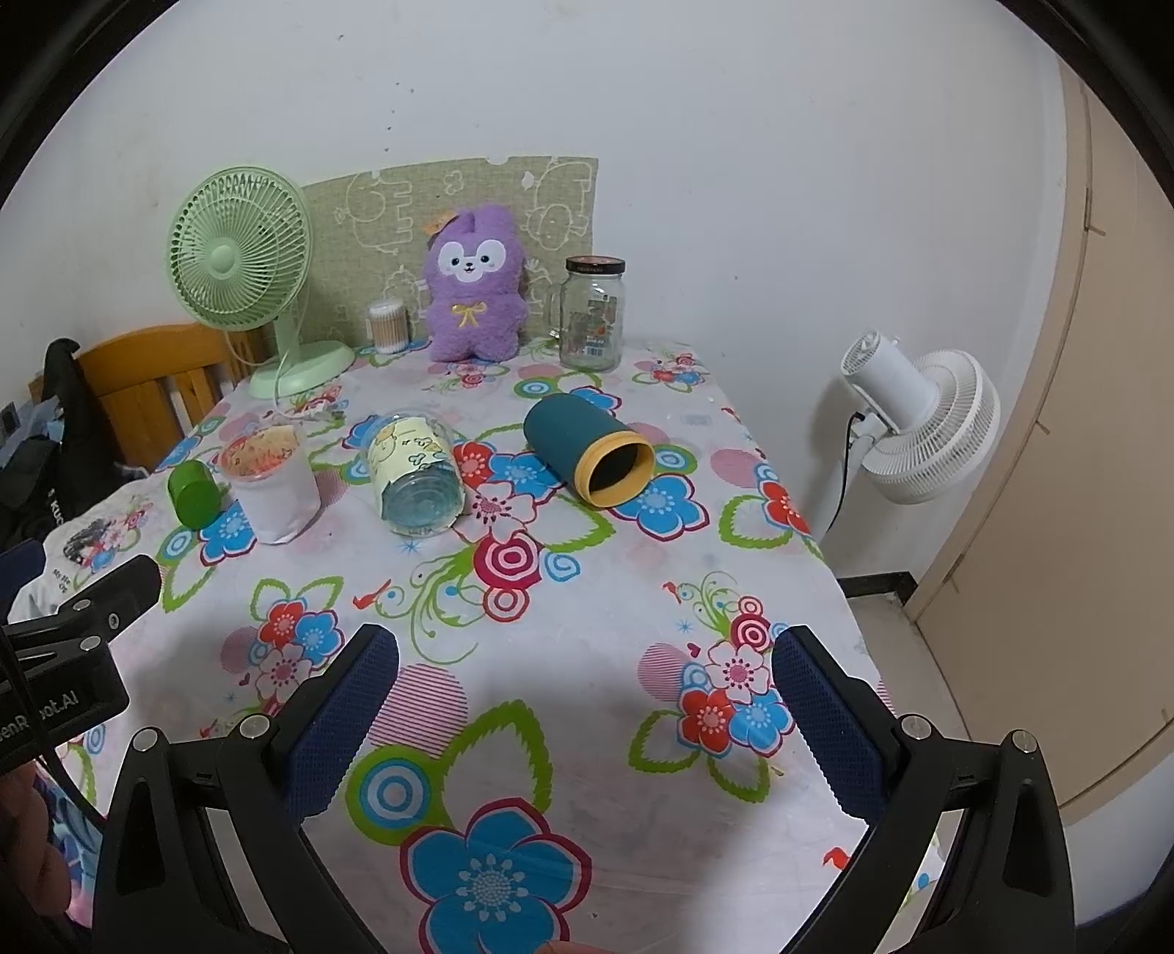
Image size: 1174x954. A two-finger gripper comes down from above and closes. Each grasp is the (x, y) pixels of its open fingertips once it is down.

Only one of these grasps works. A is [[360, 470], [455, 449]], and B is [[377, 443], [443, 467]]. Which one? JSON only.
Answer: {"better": "A", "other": "finger_hits_object"}

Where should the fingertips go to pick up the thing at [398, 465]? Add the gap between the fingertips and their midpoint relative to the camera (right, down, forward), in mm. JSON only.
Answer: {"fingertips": [[360, 489], [464, 459]], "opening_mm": 82, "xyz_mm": [-125, -19, 312]}

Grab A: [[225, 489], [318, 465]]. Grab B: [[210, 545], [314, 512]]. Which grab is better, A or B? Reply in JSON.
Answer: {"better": "A", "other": "misses"}

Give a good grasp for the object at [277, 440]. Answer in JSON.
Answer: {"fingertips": [[223, 503], [318, 455]]}

